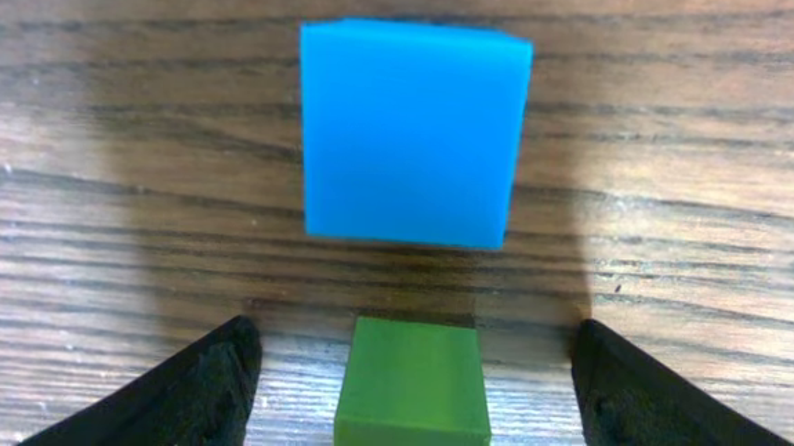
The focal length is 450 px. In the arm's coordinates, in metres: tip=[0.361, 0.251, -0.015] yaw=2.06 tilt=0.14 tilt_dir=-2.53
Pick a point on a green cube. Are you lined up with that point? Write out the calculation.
Green cube: pixel (412, 403)
Spot straight below the gripper: (416, 340)
Offset right in the image ~ 0.000 m
Offset up in the image ~ 0.004 m
Image right, in the arm's axes = (cos(yaw), sin(yaw)) = (cos(2.06), sin(2.06)) = (-0.470, 0.883)
Image up, in the arm's axes = (-sin(yaw), cos(yaw)) = (-0.883, -0.470)
Move = offset right * image right + offset up * image up = 0.000 * (-0.470, 0.883) + 0.004 * (-0.883, -0.470) = (-0.004, -0.002) m
New position = tip + move = (0.361, 0.251) + (-0.004, -0.002) = (0.357, 0.249) m
Length of the move = sqrt((-0.004)**2 + (-0.002)**2) = 0.004 m
Lined up (within 0.02 m)? 0.004 < 0.02, so yes
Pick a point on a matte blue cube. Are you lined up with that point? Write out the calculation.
Matte blue cube: pixel (414, 87)
Spot straight below the gripper: (416, 340)
Offset right in the image ~ 0.000 m
Offset up in the image ~ 0.057 m
Image right, in the arm's axes = (cos(yaw), sin(yaw)) = (cos(2.06), sin(2.06)) = (-0.470, 0.883)
Image up, in the arm's axes = (-sin(yaw), cos(yaw)) = (-0.883, -0.470)
Move = offset right * image right + offset up * image up = 0.000 * (-0.470, 0.883) + 0.057 * (-0.883, -0.470) = (-0.050, -0.027) m
New position = tip + move = (0.361, 0.251) + (-0.050, -0.027) = (0.311, 0.224) m
Length of the move = sqrt((-0.050)**2 + (-0.027)**2) = 0.057 m
Lined up (within 0.02 m)? 0.057 >= 0.02, so no
